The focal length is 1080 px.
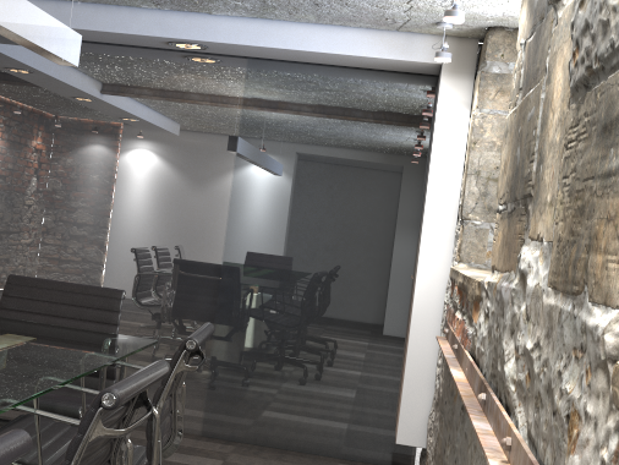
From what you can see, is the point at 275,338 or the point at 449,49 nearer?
the point at 449,49

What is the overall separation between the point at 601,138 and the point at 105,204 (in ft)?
14.4

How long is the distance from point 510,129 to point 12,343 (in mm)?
1572

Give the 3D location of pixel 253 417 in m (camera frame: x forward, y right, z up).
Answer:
(5.68, -0.29, -0.96)

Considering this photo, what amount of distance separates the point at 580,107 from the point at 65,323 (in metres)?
2.65

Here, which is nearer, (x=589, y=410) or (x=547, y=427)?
(x=589, y=410)

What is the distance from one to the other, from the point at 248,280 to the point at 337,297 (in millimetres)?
466

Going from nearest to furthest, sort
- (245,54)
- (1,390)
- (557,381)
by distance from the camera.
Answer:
(557,381), (1,390), (245,54)

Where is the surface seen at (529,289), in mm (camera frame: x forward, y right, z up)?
(2232, 437, -113)

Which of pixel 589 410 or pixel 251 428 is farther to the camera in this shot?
pixel 251 428

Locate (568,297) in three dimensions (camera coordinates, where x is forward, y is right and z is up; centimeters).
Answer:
(180, 41, -10)

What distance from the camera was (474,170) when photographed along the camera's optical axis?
490 cm

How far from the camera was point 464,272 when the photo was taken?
4.17 meters

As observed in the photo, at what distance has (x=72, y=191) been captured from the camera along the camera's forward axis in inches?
228

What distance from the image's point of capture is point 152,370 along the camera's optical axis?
2.22 meters

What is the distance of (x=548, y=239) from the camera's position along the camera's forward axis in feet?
6.90

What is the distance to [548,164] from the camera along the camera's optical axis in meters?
2.23

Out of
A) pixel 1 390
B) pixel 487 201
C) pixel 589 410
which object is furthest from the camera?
pixel 487 201

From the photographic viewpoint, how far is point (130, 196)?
227 inches

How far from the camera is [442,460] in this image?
4.20 m

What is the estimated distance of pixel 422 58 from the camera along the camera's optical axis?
5.24 m

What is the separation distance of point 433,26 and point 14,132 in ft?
7.72

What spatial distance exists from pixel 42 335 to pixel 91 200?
2414 mm
